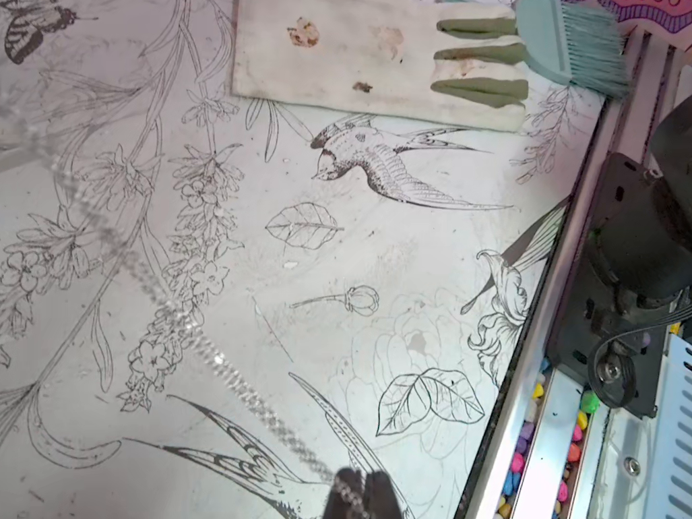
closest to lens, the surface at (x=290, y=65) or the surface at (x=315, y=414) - the surface at (x=315, y=414)
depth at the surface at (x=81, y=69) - 32.9cm
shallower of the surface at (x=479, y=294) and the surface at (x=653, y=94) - the surface at (x=479, y=294)
